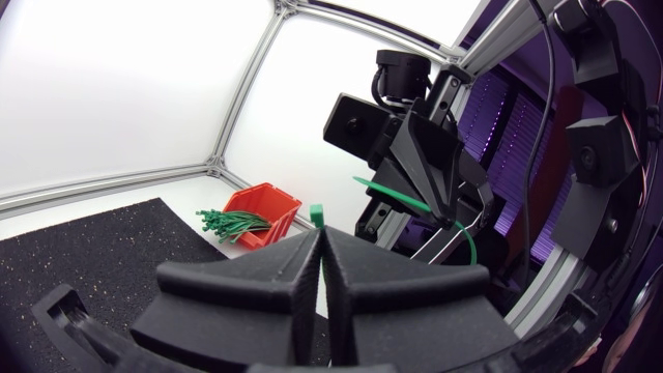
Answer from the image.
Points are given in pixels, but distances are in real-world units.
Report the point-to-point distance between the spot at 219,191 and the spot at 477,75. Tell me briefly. approx 99.0 cm
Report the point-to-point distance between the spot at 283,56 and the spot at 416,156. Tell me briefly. approx 84.8 cm
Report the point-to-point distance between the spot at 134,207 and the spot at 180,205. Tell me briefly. approx 16.3 cm
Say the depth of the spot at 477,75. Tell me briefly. Looks like 59.4 cm.
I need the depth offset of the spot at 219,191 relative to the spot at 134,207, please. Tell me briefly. It's 36.1 cm deeper.
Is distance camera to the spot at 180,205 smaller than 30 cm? no
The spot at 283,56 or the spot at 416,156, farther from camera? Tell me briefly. The spot at 283,56.
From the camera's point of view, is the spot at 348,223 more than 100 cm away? no
